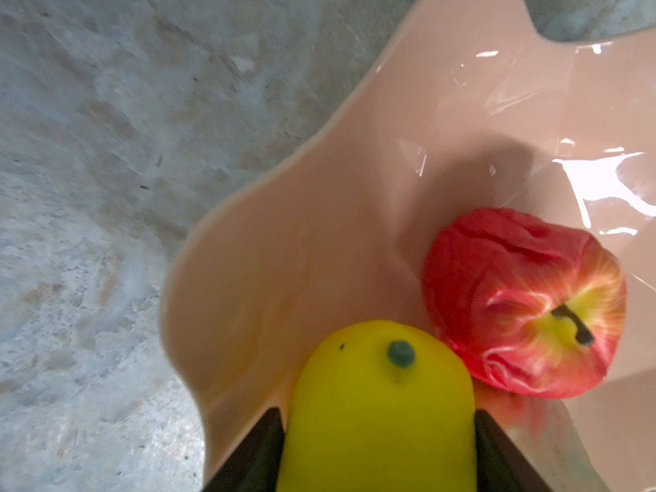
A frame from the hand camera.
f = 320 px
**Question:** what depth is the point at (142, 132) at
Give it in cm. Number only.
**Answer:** 12.8

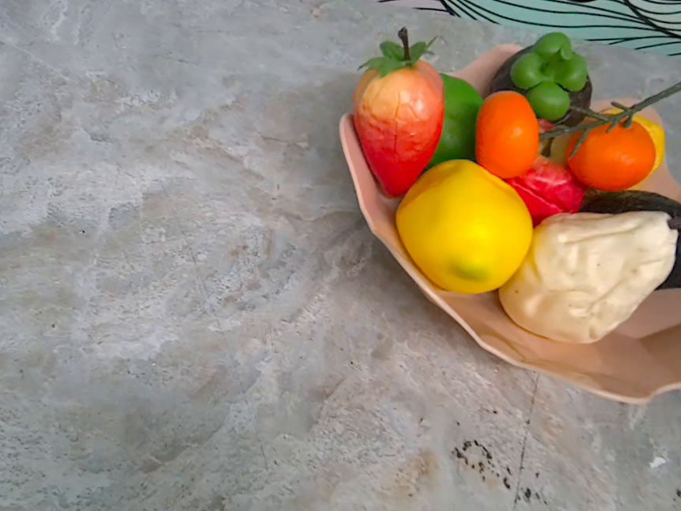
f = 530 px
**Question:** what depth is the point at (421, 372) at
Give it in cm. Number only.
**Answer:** 30.2

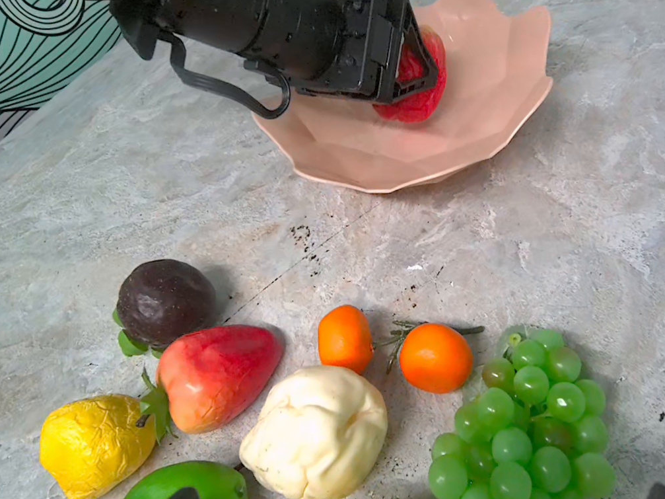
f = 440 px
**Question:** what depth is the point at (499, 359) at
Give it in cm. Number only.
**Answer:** 23.6

